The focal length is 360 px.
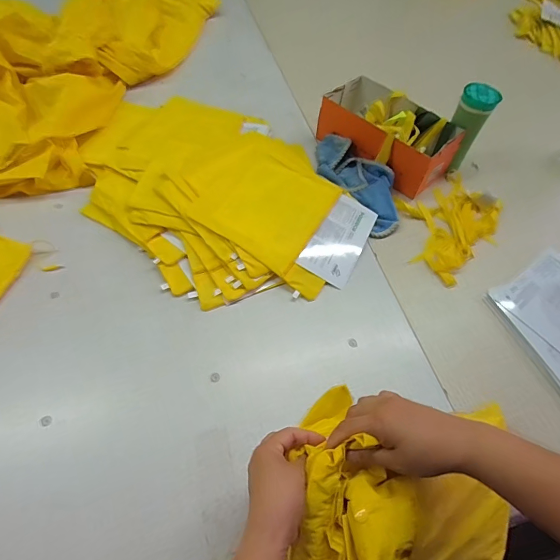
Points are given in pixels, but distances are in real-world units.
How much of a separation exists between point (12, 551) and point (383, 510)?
1.528 feet

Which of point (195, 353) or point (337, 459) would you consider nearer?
point (337, 459)

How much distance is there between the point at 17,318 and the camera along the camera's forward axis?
61.9cm

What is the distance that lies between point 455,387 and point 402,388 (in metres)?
0.091

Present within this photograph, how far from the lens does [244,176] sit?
0.773 m

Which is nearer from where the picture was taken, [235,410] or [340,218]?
[235,410]

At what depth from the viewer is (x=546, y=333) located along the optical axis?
2.175 ft

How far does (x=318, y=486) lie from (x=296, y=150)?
2.349 ft

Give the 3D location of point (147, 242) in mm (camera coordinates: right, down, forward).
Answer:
(-254, -72, 698)

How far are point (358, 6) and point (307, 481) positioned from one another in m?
2.279

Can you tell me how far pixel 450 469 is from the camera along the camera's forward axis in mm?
331

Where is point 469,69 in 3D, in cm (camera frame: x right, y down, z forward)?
(87.4, -97.2, 168.1)

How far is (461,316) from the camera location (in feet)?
2.233

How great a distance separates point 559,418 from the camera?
0.598 metres

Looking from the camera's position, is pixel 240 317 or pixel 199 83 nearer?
pixel 240 317

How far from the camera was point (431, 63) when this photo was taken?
1.845 meters

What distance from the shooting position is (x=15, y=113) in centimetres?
82.8

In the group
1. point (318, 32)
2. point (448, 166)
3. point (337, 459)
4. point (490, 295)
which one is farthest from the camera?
point (318, 32)

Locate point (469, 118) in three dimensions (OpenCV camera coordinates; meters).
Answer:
(0.404, -0.345, 0.780)

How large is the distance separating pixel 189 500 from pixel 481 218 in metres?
0.787

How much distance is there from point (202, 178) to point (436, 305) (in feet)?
1.740

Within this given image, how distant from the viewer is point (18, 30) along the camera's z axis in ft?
2.909

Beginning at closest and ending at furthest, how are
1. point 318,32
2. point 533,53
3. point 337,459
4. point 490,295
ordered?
point 337,459
point 490,295
point 533,53
point 318,32
